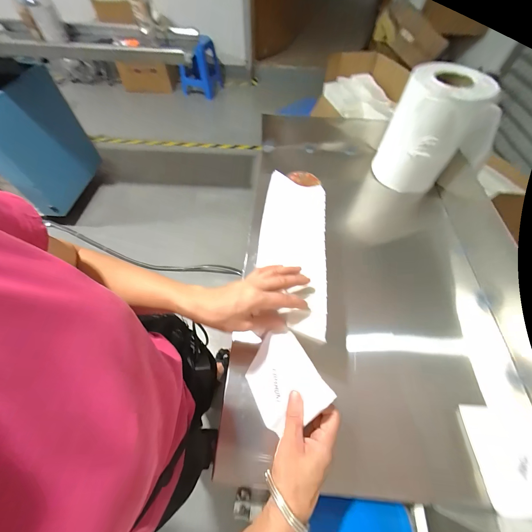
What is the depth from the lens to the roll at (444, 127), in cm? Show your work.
Edges: (468, 66), (413, 194)
Real size parallel to the image plane ≈ 34.7 cm
Size in pixels = √((468 - 413)² + (194 - 66)²) = 139 px
Focal length ≈ 240 px
Depth = focal length × real size / size in pixels = 240 × 34.7 / 139 = 59.9 cm
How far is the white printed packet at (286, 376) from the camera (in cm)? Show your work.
Edges: (264, 337), (318, 415)
Real size parallel to the image plane ≈ 13.4 cm
Size in pixels = √((318 - 264)² + (415 - 337)²) = 95 px
Depth = focal length × real size / size in pixels = 240 × 13.4 / 95 = 33.9 cm
